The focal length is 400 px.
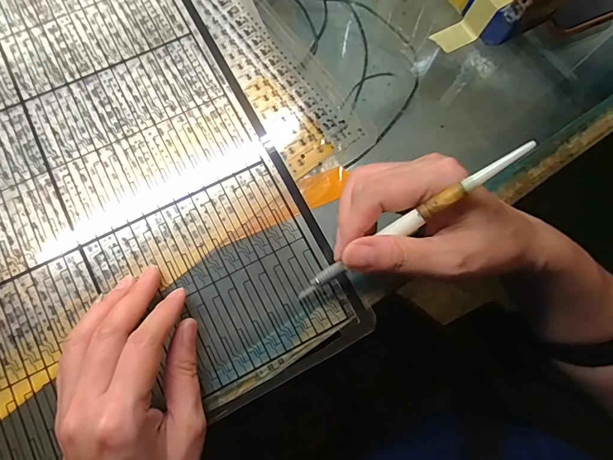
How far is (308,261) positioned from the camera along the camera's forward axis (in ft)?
0.873

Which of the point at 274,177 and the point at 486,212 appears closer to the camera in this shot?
the point at 486,212

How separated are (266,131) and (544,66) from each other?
44.1cm

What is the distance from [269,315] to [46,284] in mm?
145

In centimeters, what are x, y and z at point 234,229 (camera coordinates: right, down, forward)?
(-4.9, -0.1, 26.5)

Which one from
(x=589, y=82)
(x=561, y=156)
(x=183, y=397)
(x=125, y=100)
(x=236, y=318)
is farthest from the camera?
(x=589, y=82)

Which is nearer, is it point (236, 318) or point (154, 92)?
point (236, 318)

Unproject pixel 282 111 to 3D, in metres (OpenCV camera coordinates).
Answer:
(-0.019, -0.087, 0.291)

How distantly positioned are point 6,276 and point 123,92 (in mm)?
149

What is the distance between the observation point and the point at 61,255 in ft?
0.814

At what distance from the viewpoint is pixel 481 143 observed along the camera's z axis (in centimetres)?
51.0

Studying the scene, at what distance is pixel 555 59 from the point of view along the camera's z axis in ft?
1.773

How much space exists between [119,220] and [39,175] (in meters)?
0.067

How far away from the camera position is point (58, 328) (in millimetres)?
239

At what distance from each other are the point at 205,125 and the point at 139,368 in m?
0.171

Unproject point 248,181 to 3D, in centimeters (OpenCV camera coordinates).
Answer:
(-4.1, -3.3, 27.3)

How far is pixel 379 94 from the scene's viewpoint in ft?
1.678

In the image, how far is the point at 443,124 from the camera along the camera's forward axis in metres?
0.502

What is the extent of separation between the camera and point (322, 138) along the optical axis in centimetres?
28.8

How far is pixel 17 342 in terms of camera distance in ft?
0.766

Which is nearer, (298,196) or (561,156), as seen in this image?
(298,196)

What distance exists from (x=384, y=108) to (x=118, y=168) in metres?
0.348

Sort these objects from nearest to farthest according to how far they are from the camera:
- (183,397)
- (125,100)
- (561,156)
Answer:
(183,397)
(125,100)
(561,156)
